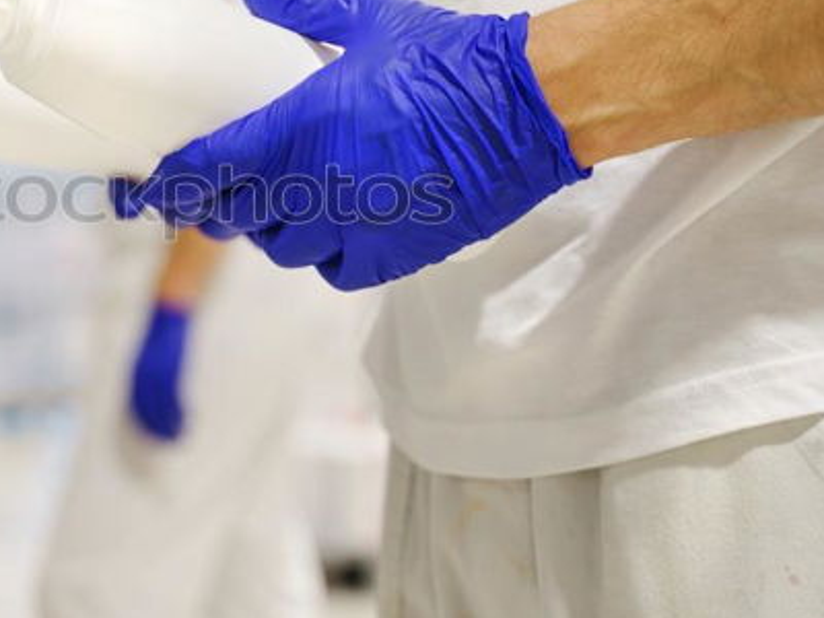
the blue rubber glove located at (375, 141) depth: 105.2 centimetres
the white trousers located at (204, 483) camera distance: 210.3 centimetres
